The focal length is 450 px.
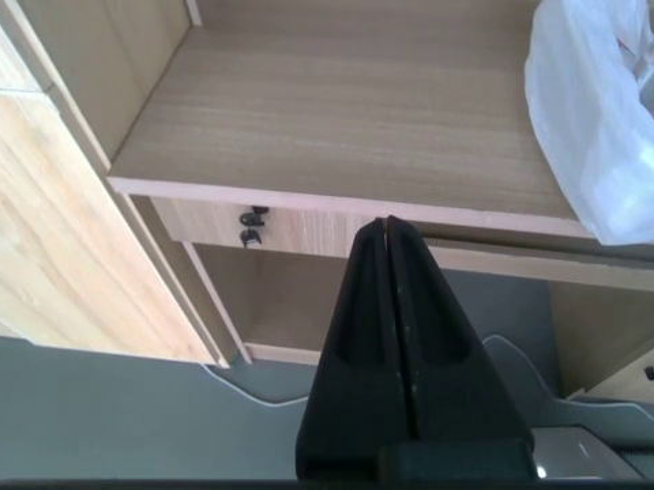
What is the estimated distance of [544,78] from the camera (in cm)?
52.7

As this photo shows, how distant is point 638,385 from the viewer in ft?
2.790

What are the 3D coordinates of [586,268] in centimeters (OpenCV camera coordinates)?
(33.5, 3.1, 56.2)

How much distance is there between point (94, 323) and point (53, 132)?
0.499 metres

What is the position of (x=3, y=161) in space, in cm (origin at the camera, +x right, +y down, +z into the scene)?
(-35.7, -9.2, 50.3)

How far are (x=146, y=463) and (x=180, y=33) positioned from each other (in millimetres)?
864

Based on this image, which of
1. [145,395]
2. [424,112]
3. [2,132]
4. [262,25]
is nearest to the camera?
[2,132]

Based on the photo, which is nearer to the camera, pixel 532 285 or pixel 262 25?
pixel 262 25

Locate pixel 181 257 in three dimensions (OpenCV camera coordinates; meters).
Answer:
(-0.226, 0.021, 0.707)

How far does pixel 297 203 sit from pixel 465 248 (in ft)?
0.738

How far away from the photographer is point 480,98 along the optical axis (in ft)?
1.905

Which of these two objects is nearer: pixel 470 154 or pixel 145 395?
pixel 470 154

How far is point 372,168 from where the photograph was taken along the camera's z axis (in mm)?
504

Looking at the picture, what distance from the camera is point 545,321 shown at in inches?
45.06

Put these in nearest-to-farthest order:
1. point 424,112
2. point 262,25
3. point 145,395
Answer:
1. point 424,112
2. point 262,25
3. point 145,395

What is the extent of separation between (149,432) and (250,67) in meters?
0.829

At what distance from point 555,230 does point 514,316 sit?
73.9cm

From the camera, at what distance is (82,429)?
1.020 m

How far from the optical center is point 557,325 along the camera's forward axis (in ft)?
3.597

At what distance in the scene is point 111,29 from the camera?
20.08 inches

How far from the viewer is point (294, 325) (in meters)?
1.001

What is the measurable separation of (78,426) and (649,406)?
4.352 ft

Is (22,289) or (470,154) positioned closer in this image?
(470,154)
